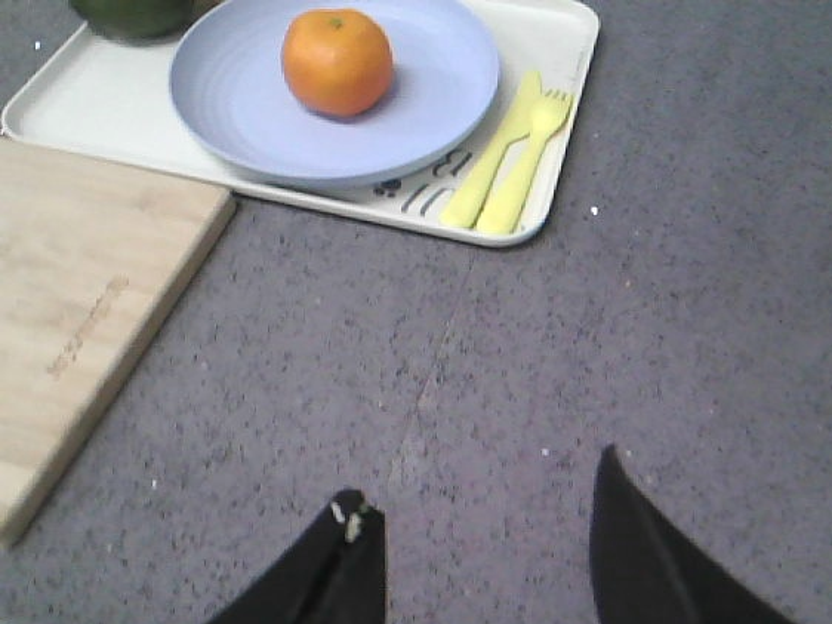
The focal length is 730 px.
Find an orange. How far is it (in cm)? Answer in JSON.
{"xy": [338, 61], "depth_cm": 46.4}
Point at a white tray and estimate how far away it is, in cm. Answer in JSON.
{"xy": [570, 89], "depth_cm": 53.8}
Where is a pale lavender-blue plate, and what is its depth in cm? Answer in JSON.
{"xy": [422, 104], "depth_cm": 52.8}
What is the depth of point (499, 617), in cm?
32.8
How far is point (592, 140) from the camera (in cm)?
51.2
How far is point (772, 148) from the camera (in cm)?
51.3
